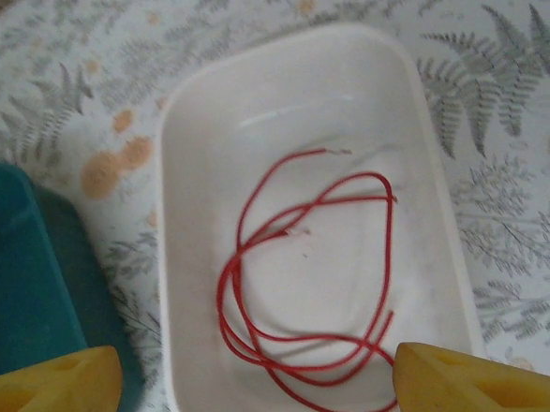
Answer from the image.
Operator: Check whether the white tray located at (x=438, y=187) sits less than 90 mm away from the jaw tips.
Robot: no
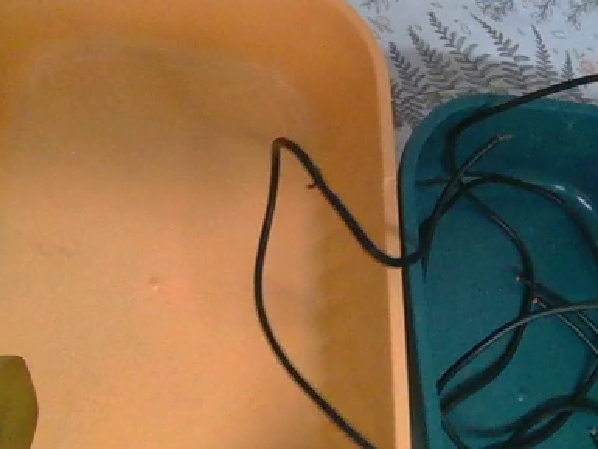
Operator: Check whether the orange bin located at (x=55, y=176) sits less than 350 mm away from the jaw tips.
Robot: yes
